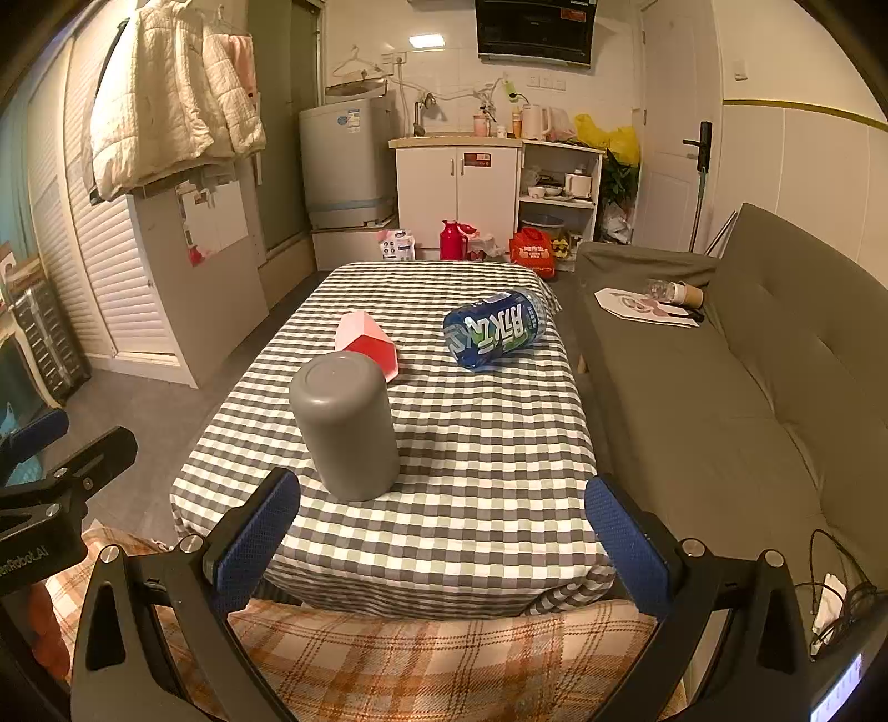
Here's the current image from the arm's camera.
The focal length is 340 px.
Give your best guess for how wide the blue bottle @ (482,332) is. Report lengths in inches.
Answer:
Roughly 2.5 inches
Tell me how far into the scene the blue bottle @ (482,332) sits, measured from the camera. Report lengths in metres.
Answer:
Roughly 0.350 metres
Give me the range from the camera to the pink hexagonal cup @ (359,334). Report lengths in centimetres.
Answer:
Roughly 32.5 centimetres
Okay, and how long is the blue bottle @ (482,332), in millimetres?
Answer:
Roughly 123 millimetres
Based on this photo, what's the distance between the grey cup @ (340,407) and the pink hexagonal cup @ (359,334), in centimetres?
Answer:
Roughly 13.7 centimetres
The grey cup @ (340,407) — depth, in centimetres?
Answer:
Roughly 20.4 centimetres
